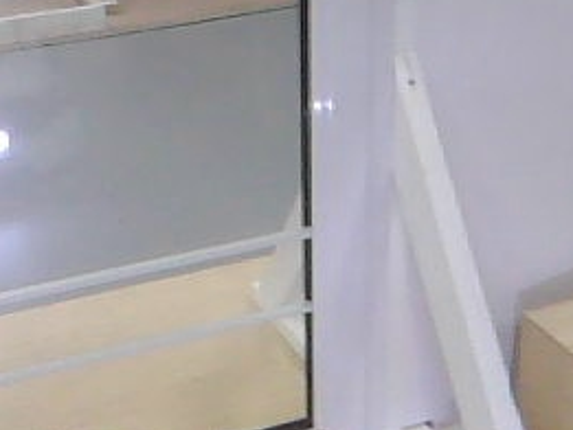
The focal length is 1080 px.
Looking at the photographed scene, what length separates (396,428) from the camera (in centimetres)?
145.6

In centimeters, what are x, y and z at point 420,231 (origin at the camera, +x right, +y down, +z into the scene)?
(15.1, 1.8, 124.2)

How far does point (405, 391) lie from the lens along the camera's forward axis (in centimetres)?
144.6

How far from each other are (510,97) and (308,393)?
0.446 meters

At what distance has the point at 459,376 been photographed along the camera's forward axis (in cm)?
122.6

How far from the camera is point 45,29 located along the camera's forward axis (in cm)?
117.1

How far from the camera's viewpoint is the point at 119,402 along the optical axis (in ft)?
4.593

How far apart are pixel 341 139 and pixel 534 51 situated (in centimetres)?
25.4

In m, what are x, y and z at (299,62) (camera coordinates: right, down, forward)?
(0.016, -0.174, 1.245)

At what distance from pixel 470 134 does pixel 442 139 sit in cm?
3.8

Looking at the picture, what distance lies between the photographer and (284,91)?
129.8 centimetres

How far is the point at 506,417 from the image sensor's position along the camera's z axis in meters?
1.181

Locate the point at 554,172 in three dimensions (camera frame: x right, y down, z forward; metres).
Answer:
(0.334, -0.053, 1.402)

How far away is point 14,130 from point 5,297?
201 millimetres

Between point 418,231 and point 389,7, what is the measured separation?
0.828 ft

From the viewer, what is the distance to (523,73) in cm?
132.9

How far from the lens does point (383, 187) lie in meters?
1.297

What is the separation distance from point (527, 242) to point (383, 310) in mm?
210
